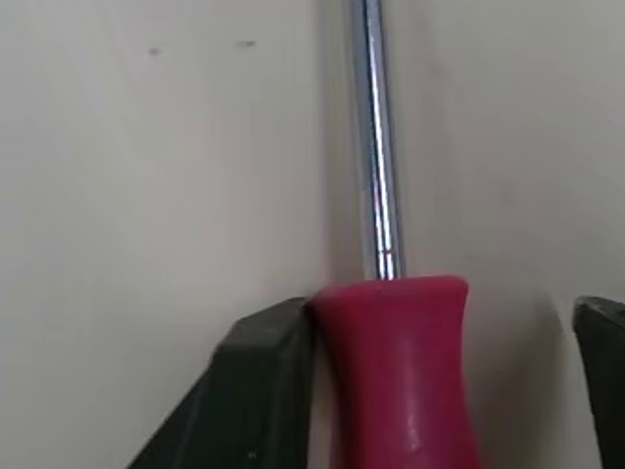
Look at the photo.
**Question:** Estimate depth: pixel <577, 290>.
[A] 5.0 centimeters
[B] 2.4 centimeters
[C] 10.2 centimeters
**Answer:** C

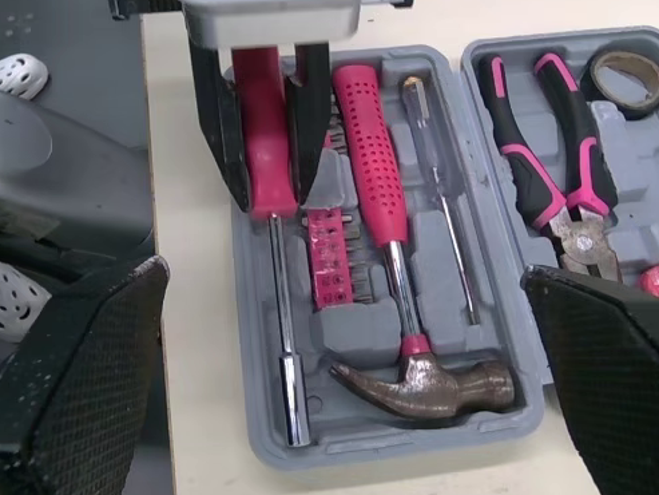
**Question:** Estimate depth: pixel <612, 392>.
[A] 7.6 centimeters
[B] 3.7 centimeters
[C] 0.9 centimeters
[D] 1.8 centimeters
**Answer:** A

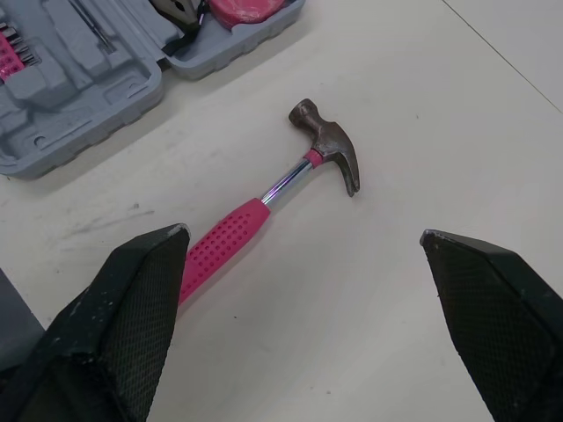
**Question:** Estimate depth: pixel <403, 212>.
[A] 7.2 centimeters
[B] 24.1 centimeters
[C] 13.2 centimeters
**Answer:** B

